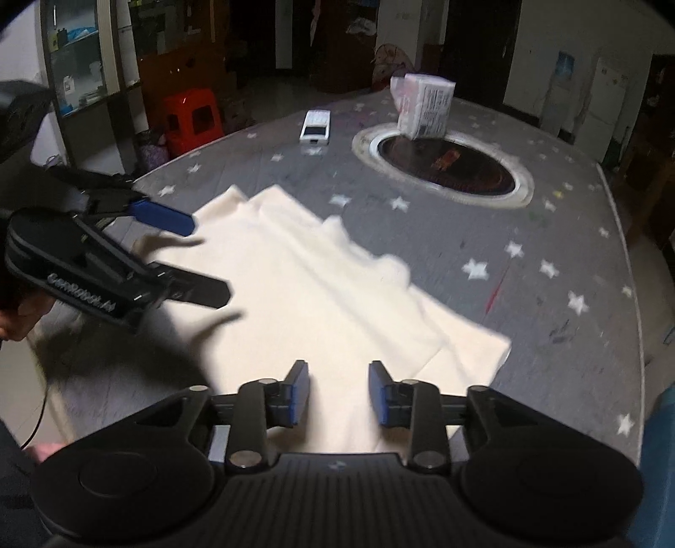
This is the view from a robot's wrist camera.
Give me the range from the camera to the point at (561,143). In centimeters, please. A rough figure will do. 71
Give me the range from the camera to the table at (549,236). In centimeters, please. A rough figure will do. 34
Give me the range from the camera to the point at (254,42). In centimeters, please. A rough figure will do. 343
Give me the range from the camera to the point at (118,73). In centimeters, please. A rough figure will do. 103
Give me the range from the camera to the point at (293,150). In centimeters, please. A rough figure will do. 45
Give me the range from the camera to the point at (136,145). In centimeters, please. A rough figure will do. 144
